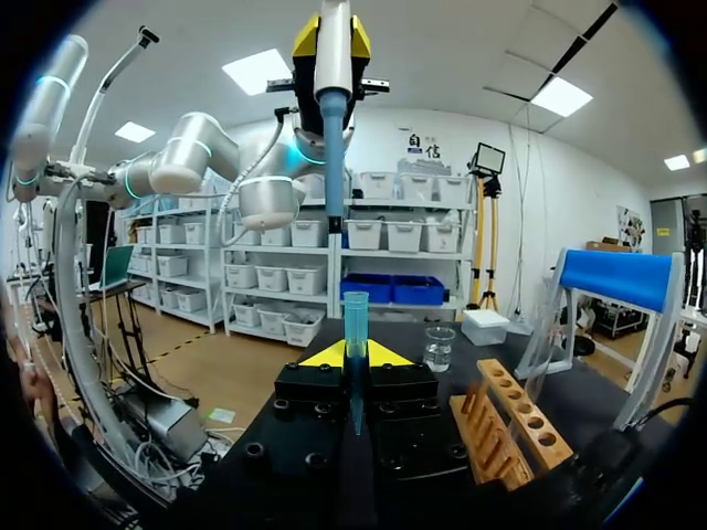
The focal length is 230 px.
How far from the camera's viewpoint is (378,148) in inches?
92.66

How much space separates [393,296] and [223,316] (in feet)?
6.330

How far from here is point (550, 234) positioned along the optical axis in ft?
7.056

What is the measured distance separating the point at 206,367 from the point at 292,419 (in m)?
2.020

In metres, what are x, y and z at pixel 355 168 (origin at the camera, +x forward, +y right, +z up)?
(2.390, -0.033, 0.964)

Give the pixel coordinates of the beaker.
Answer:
(440, 347)

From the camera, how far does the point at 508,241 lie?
2.213m

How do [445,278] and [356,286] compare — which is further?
[445,278]

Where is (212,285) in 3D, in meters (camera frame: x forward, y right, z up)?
(2.343, -1.708, -0.325)

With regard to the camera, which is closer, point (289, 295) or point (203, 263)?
point (289, 295)

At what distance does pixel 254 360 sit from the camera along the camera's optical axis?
1.711m

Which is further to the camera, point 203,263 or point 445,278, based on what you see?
point 203,263

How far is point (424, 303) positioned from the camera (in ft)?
5.857

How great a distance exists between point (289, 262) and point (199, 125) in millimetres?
2174

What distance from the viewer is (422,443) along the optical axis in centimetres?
5.3

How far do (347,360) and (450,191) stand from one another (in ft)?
6.407

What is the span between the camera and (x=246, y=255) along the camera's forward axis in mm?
2552

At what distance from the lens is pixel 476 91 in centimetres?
171.3
